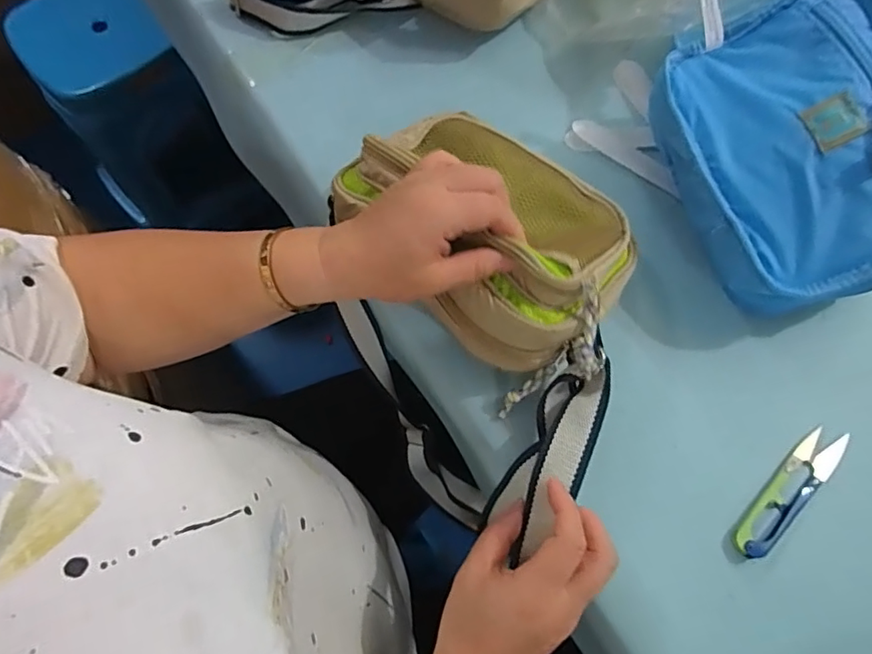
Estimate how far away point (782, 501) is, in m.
0.371
